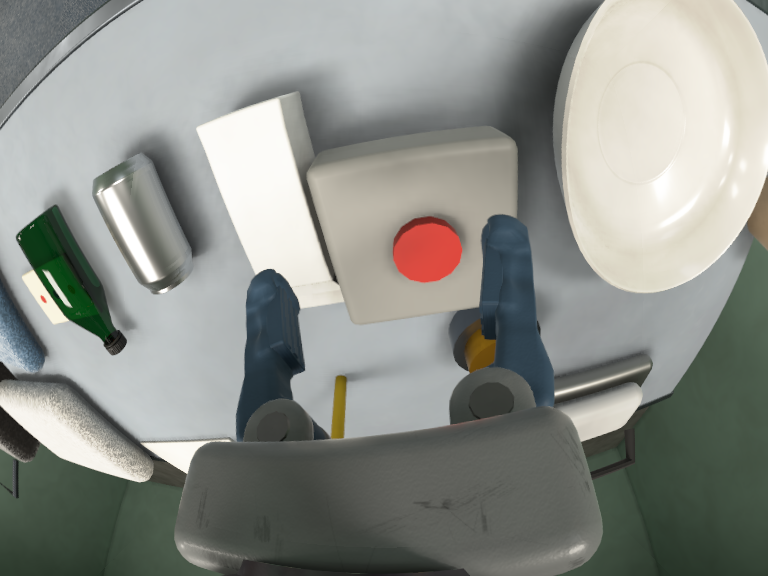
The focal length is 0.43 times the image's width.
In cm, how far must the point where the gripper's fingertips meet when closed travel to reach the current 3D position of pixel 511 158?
11.5

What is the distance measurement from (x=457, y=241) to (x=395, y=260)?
40mm

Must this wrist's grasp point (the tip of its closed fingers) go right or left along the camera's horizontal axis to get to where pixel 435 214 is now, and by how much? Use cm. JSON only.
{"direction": "right", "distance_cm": 3.2}

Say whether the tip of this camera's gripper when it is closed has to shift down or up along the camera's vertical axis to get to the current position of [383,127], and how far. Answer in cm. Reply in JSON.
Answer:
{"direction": "up", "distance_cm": 11.4}

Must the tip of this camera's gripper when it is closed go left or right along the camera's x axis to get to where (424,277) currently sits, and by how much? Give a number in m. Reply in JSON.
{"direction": "right", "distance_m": 0.027}

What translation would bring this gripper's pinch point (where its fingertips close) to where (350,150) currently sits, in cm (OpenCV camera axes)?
(-2.1, -7.8, 7.3)

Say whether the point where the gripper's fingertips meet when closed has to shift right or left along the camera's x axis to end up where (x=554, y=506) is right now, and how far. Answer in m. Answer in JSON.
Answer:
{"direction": "right", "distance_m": 0.022}

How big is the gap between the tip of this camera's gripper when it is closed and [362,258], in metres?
0.095

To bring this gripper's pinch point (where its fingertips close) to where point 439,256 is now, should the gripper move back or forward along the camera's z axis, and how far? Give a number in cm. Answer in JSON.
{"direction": "forward", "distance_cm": 8.3}

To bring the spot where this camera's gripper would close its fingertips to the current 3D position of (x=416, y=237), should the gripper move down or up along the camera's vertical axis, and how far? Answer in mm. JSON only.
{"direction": "up", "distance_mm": 21}

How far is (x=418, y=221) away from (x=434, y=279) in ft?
0.138

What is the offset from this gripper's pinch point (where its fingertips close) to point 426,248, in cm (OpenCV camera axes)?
(2.6, -1.5, 7.9)

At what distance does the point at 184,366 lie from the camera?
40.1 centimetres

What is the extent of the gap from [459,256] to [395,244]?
0.137ft

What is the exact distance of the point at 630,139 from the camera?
0.222 meters

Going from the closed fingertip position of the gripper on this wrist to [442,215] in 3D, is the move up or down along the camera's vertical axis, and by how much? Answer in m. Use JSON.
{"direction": "up", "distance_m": 0.036}

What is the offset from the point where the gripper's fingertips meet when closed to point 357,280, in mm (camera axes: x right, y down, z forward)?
(-18, 4, 105)

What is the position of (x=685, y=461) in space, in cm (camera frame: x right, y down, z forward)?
(266.3, 153.2, 175.3)

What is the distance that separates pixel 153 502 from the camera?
3.242 meters

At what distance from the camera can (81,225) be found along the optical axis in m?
0.259
